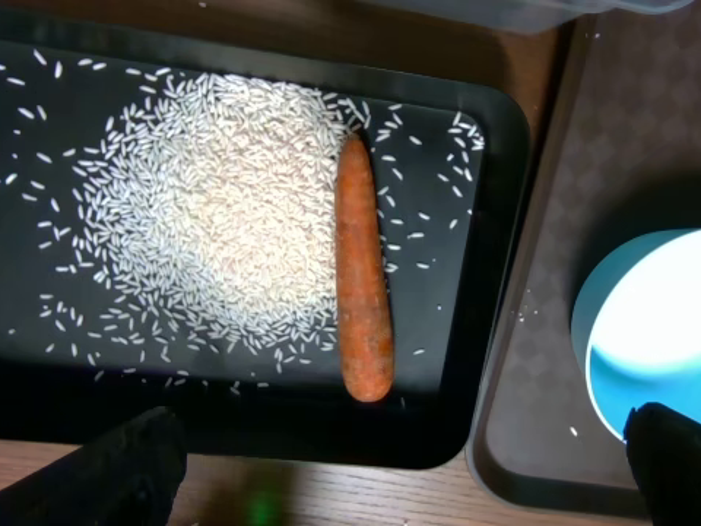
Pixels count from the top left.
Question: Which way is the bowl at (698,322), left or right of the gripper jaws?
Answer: right

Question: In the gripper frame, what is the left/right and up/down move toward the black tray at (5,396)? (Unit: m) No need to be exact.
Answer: left by 0.20 m and down by 0.10 m

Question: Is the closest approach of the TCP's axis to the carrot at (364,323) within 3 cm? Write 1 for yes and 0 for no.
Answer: 0

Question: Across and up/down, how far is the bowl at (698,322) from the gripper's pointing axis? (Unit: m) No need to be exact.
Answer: right by 0.17 m and down by 0.08 m

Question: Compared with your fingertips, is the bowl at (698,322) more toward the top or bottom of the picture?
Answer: top

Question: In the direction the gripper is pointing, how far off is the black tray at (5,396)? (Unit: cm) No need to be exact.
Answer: 12 cm

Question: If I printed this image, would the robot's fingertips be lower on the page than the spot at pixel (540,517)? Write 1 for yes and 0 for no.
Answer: 0

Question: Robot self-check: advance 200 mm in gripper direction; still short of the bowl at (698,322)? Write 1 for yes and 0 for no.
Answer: 0

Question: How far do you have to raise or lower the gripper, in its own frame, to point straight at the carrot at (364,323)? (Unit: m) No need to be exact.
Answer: down by 0.06 m

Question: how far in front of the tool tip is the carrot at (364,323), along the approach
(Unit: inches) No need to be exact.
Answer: 5 in

